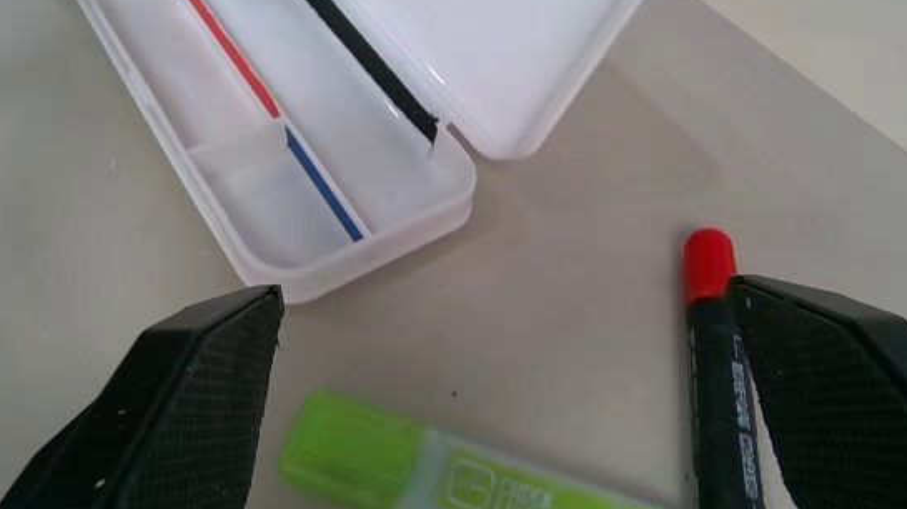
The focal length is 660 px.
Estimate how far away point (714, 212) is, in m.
0.259
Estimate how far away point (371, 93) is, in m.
0.271
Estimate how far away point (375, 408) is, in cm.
18.9
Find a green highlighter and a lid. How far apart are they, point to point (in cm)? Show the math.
Green highlighter: pixel (436, 484), depth ≈ 18.1 cm
Lid: pixel (351, 451), depth ≈ 18.0 cm
Gap in the image plane ≈ 2.5 cm
Depth gap = 18.1 - 18.0 = 0.1 cm
Distance = √(gap in the image plane² + depth gap²) = √(2.5² + 0.1²) = 2.5 cm
